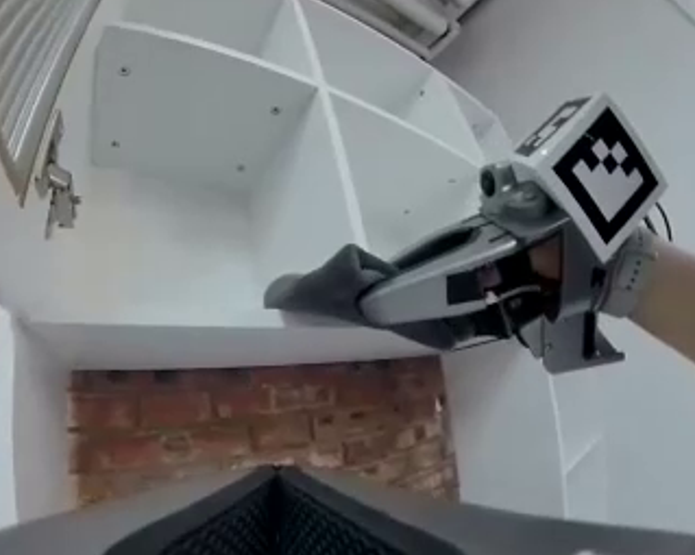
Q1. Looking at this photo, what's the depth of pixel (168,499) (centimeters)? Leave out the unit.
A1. 6.8

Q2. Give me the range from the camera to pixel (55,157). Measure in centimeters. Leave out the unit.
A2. 16.3

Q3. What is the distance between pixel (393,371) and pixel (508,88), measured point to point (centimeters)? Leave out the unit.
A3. 128.7

